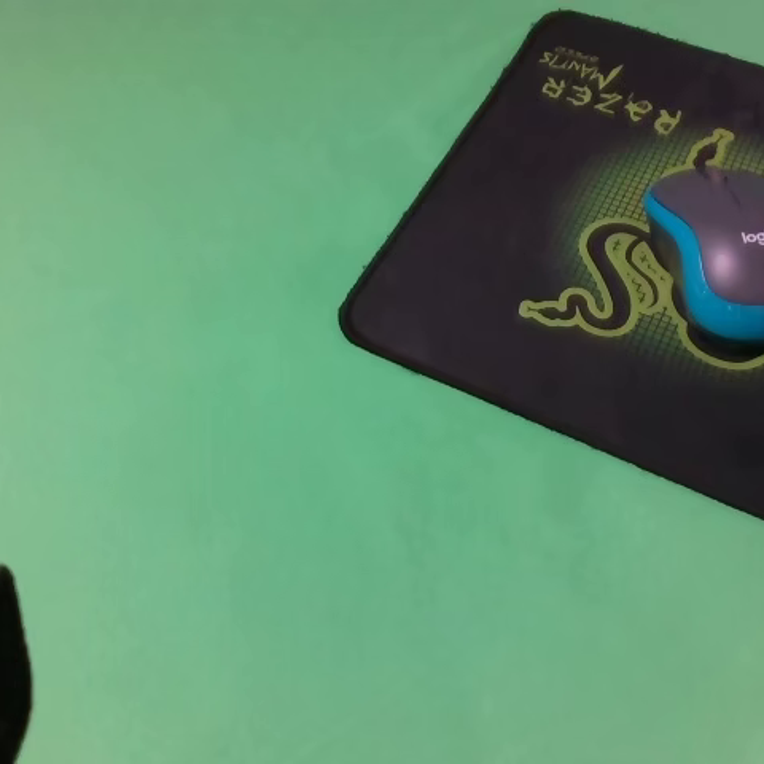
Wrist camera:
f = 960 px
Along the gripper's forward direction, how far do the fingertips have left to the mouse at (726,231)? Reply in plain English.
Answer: Counting only the direction the gripper points, the mouse at (726,231) is ahead of the jaw tips by 294 mm.
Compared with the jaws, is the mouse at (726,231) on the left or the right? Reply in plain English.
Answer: Aligning the TCP with the mouse at (726,231) requires a shift to the right.
